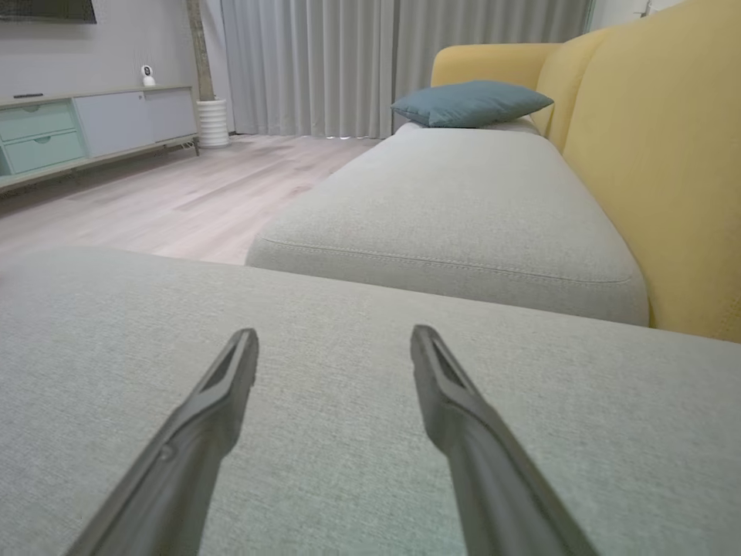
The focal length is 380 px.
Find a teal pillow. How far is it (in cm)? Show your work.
Position in the image: (478, 103)
Endpoints: (404, 115), (539, 93)
Size in the image = √((539 − 404)² + (115 − 93)²) = 137 px
True size ≈ 50.5 cm
Depth = focal length × true size / size in the image = 380 × 50.5 / 137 = 140.1 cm
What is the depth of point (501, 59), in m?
2.20
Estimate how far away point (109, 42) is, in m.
2.48
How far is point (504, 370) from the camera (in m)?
0.24
